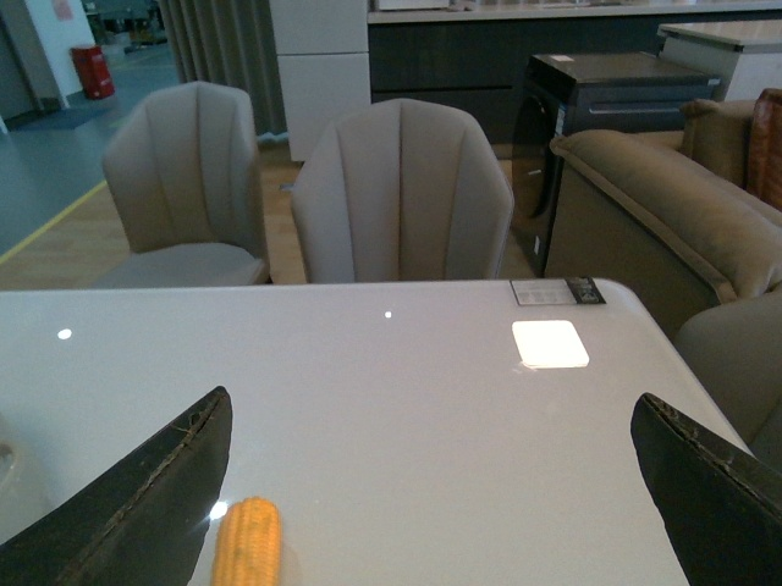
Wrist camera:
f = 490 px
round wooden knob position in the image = Can't see any round wooden knob
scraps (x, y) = No scraps in this image
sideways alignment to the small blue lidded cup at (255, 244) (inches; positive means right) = Small blue lidded cup not visible
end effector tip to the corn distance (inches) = 12.4
